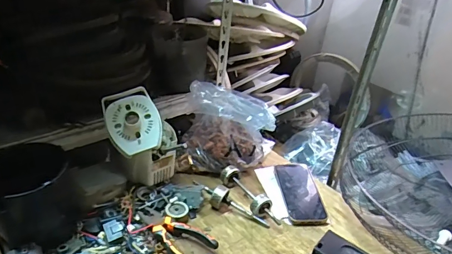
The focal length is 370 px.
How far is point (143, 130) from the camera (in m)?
0.699
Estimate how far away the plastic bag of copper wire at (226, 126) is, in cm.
81.1
